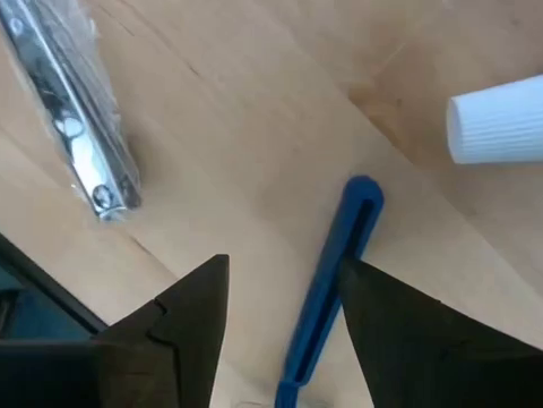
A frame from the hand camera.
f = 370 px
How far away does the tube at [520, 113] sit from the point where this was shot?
7.8 centimeters
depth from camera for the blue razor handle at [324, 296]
12.6 centimeters
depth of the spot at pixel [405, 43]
9.1 centimeters
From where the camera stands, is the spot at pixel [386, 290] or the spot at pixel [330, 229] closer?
the spot at pixel [386, 290]
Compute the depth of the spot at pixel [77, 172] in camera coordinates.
11.8 centimeters
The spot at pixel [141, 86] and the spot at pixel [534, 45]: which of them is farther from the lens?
the spot at pixel [141, 86]
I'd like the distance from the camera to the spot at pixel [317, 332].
13.3 centimeters
